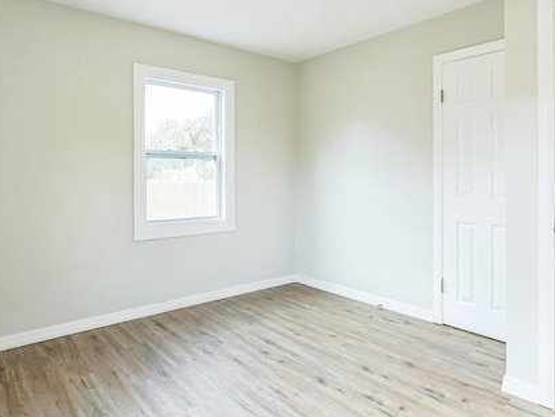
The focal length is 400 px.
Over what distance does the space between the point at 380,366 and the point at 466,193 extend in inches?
60.9

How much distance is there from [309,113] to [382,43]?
1184 millimetres

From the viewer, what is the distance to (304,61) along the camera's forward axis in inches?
182

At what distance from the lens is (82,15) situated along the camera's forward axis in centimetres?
322

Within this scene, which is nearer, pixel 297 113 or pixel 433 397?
pixel 433 397

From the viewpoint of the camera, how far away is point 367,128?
396 centimetres

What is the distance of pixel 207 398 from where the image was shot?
2375 millimetres

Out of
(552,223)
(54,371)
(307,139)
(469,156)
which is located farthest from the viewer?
(307,139)

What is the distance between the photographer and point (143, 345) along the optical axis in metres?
3.13

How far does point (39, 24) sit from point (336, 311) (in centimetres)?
351

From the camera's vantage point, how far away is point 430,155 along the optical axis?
11.3 ft

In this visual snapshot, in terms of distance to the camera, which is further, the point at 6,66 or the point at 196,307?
the point at 196,307

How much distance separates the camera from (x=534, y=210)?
2.17 meters

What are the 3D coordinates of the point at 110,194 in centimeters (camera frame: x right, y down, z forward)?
(-145, -13, 347)

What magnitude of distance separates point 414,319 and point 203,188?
2.39 meters

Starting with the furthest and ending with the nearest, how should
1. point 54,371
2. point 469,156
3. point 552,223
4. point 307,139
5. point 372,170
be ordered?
point 307,139
point 372,170
point 469,156
point 54,371
point 552,223

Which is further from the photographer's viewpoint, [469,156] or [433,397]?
[469,156]

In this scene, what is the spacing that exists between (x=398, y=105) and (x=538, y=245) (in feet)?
6.29

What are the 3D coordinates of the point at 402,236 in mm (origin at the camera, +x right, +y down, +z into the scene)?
(1179, 250, 3742)

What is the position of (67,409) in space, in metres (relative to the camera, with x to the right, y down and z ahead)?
(-1.15, 1.09, 2.28)

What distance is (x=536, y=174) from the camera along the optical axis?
84.8 inches

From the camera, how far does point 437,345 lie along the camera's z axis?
305 centimetres

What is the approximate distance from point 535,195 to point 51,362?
3.26 metres
